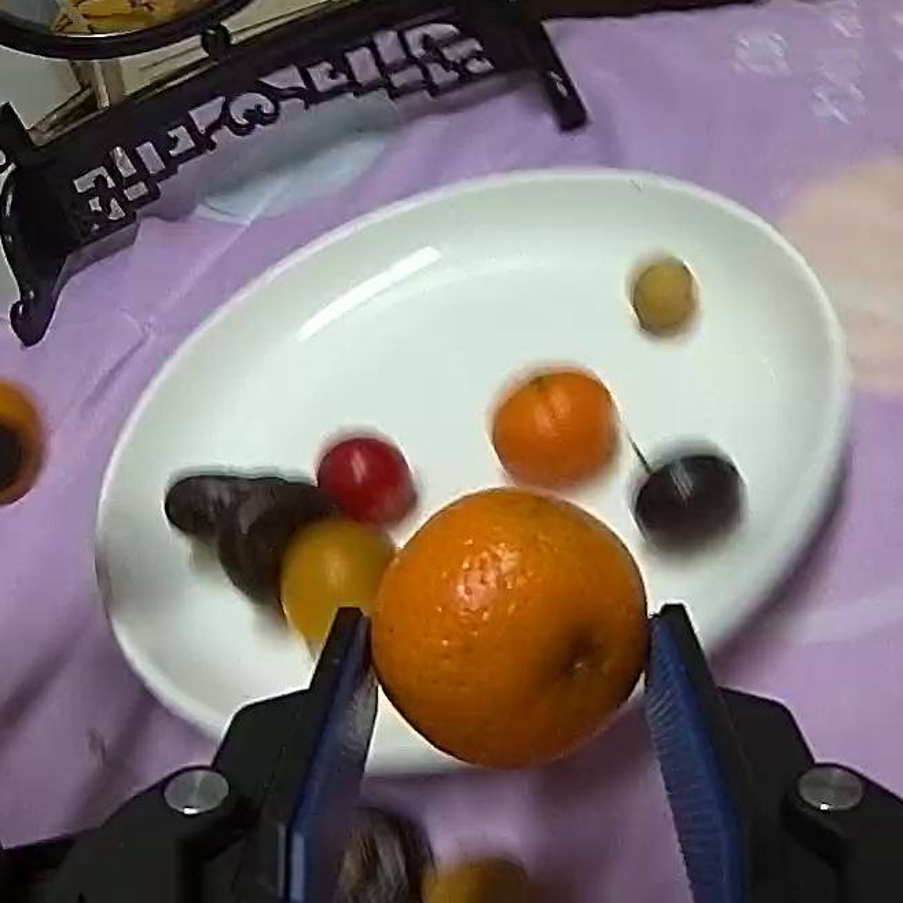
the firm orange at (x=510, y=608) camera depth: 10.6 cm.
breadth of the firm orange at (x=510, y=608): 3.8 cm.
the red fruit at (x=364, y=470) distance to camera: 25.8 cm.
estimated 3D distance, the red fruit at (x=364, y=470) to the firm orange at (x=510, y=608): 16.0 cm.
